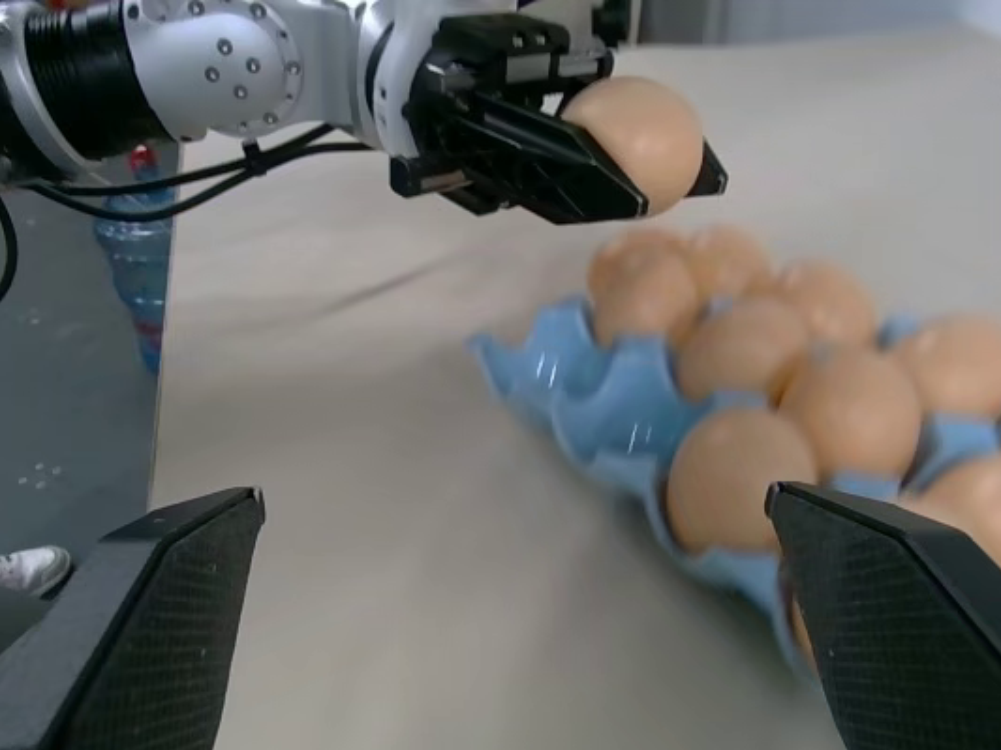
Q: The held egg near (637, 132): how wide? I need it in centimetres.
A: 4.4 cm.
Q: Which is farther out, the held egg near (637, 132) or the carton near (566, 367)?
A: The carton.
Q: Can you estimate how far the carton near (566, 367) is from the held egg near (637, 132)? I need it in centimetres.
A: 9.0 cm.
